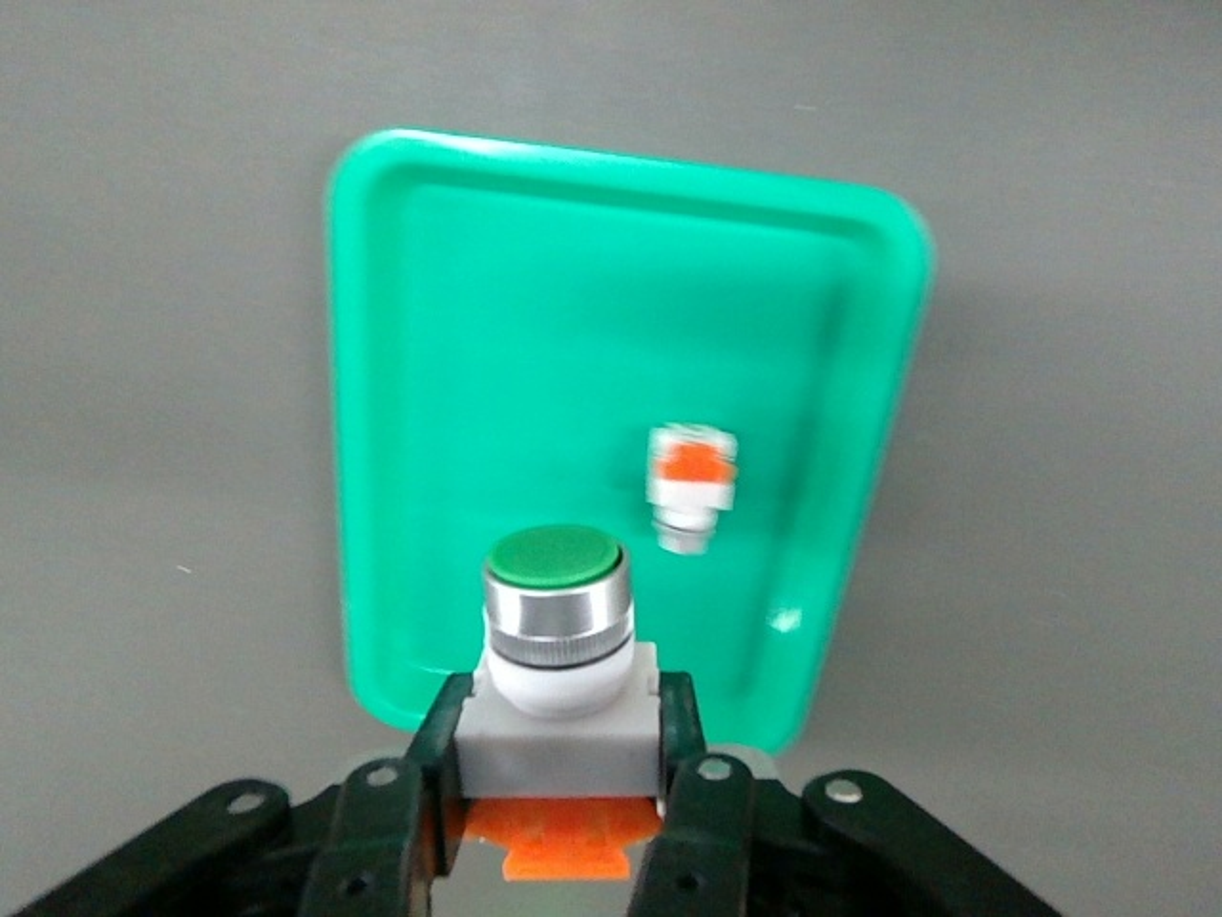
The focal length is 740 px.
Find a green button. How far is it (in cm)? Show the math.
Pixel: (548, 554)
Edge pixels: (489, 557), (617, 557)
Size in the image = 617 − 489 = 128 px
Real size ≈ 2.5 cm
Depth = focal length × real size ÷ size in the image = 740 × 2.5 ÷ 128 = 14.5 cm
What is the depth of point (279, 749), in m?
0.49
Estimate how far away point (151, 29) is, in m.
0.32
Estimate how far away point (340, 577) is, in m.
0.43
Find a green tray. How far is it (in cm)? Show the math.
Pixel: (541, 304)
Edge pixels: (339, 420), (872, 484)
Size in the image = √((872 − 339)² + (484 − 420)²) = 537 px
Real size ≈ 26.1 cm
Depth = focal length × real size ÷ size in the image = 740 × 26.1 ÷ 537 = 36.0 cm
